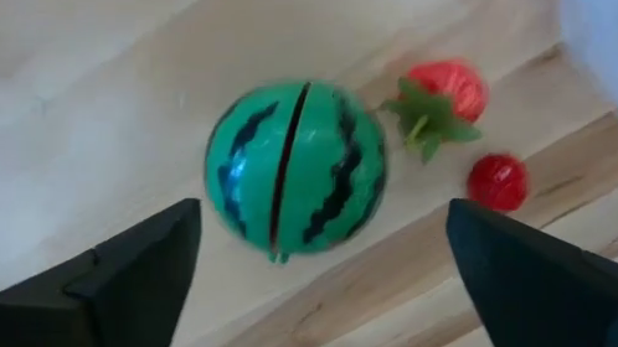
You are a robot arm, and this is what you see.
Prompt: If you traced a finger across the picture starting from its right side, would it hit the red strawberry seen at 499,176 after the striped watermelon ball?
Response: no

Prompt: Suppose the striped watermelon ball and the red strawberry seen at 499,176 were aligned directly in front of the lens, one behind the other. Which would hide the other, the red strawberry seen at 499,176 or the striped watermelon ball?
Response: the striped watermelon ball

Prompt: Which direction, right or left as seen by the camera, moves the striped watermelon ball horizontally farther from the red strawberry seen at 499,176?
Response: left

